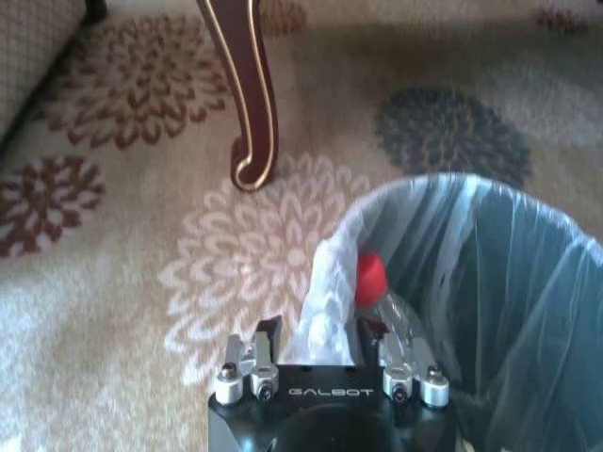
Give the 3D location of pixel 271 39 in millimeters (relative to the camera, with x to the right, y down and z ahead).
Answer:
(-111, -465, 987)

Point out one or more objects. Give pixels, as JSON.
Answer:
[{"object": "red cap", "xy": [371, 279]}, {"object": "whitish plastic liner", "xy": [331, 282]}]

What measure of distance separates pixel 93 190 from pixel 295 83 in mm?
528

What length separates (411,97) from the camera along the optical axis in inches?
32.53

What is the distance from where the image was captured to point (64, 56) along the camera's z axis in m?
0.871

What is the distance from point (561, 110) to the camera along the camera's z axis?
820 millimetres

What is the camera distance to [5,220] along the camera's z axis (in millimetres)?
549

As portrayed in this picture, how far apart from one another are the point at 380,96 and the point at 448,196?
0.616m

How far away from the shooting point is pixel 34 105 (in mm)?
750

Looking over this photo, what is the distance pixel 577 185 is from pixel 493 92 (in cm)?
31.9

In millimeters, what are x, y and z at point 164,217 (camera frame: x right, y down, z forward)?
(-261, -18, 561)

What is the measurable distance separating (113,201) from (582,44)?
147.3 cm

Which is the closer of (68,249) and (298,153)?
(68,249)

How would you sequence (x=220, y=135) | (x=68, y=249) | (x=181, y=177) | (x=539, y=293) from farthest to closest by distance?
(x=220, y=135), (x=181, y=177), (x=68, y=249), (x=539, y=293)

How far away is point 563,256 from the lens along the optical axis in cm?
22.8

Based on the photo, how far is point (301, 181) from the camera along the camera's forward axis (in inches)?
24.61

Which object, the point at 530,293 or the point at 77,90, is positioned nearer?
the point at 530,293

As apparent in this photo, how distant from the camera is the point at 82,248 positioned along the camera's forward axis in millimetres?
516
